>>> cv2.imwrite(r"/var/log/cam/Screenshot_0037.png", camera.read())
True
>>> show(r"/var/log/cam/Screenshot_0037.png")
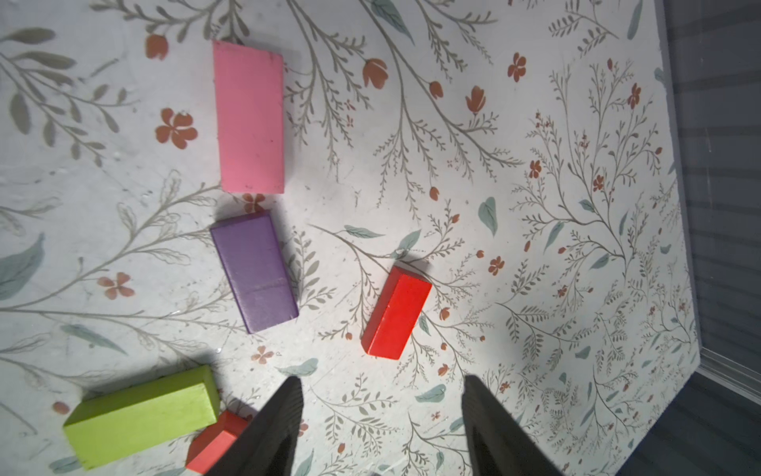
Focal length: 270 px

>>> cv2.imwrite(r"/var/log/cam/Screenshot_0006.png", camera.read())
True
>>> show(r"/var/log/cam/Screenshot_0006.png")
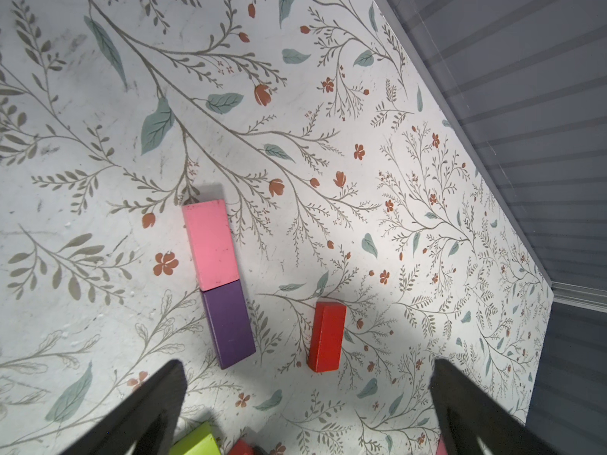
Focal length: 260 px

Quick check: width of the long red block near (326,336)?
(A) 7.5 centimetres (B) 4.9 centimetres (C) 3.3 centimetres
(C) 3.3 centimetres
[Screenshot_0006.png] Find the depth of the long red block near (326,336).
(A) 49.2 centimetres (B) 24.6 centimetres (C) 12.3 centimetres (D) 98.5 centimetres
(B) 24.6 centimetres
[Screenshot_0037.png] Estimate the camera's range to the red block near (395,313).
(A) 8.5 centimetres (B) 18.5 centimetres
(B) 18.5 centimetres
